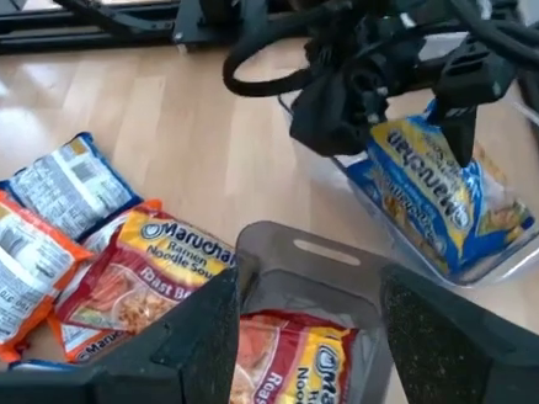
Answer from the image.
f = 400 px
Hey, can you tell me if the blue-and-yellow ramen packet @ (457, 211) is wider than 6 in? no
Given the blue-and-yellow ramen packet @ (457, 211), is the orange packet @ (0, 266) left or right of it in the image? left
